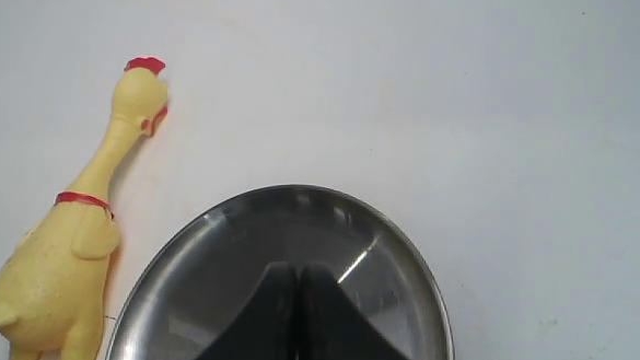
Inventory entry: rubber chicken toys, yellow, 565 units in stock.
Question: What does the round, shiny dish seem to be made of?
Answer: Metal, probably stainless steel.

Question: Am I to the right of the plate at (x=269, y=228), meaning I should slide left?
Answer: Yes

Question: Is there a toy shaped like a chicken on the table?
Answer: Yes, a yellow one.

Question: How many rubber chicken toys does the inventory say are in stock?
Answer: The inventory lists 565 units in stock.

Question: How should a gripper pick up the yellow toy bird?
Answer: Gently, around its slim neck.

